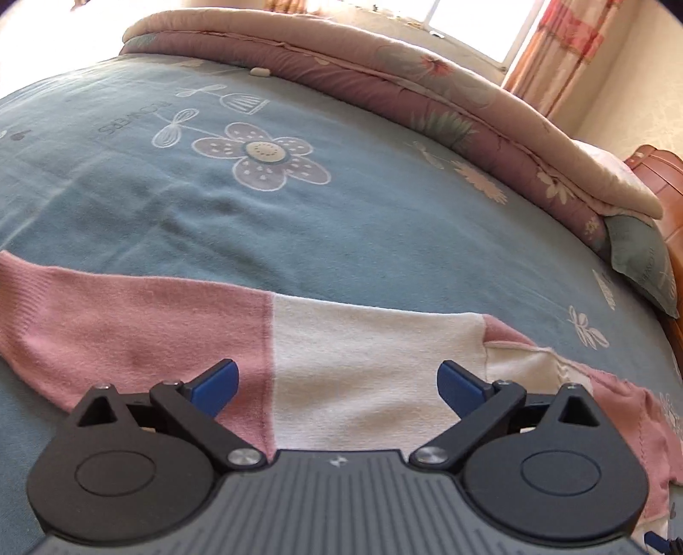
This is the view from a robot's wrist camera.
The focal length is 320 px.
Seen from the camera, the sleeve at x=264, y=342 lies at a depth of 19.7 cm.
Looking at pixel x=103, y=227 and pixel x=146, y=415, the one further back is pixel x=103, y=227.
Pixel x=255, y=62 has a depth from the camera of 66.3 cm.
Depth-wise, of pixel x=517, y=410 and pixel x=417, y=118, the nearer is pixel x=517, y=410.
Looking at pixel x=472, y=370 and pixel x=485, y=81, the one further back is pixel x=485, y=81.
